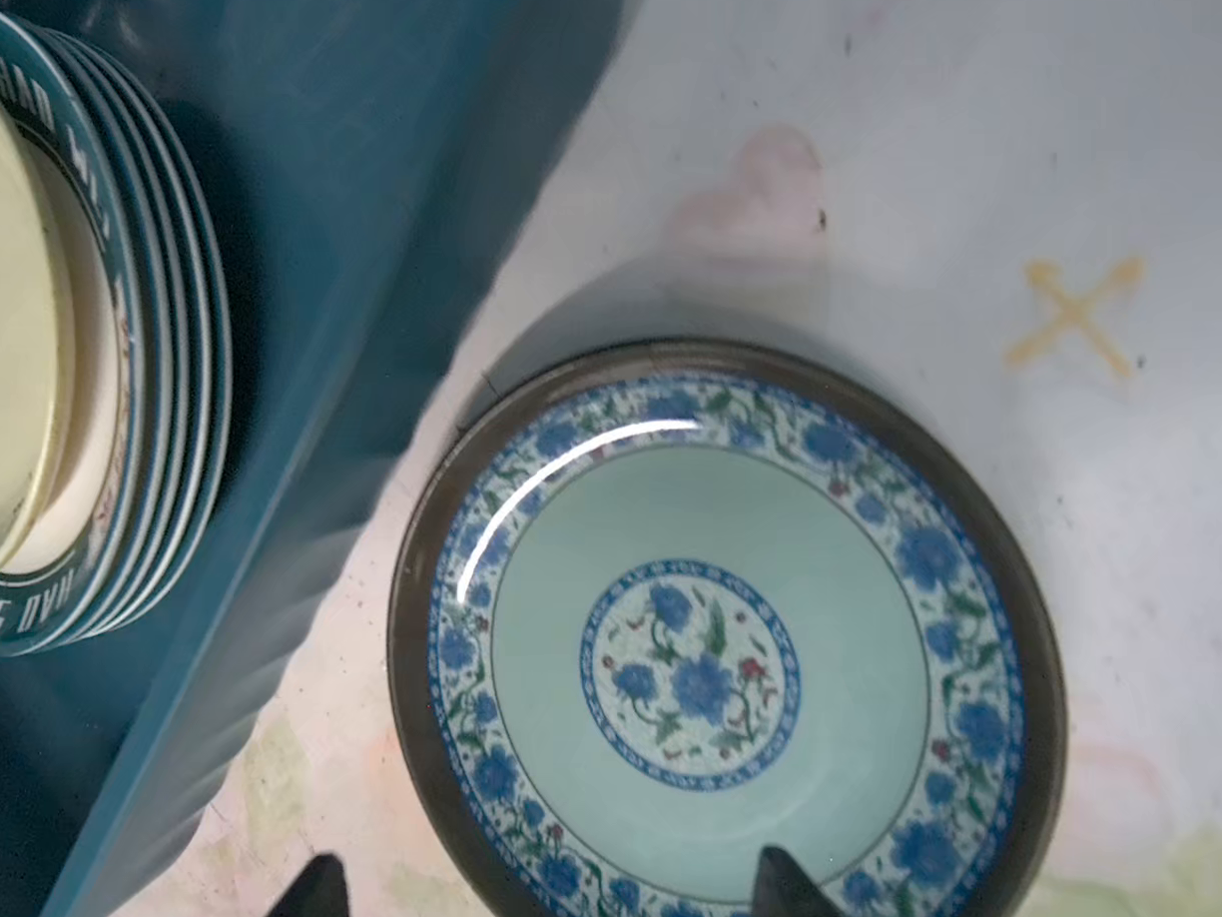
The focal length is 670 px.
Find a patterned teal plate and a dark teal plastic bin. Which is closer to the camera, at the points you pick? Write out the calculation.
Patterned teal plate: pixel (724, 636), depth ≈ 16.4 cm
Dark teal plastic bin: pixel (364, 29), depth ≈ 18.6 cm
Depths: 16.4 < 18.6
Answer: patterned teal plate
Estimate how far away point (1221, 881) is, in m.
0.133
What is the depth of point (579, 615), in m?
0.179
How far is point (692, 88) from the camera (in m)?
0.158
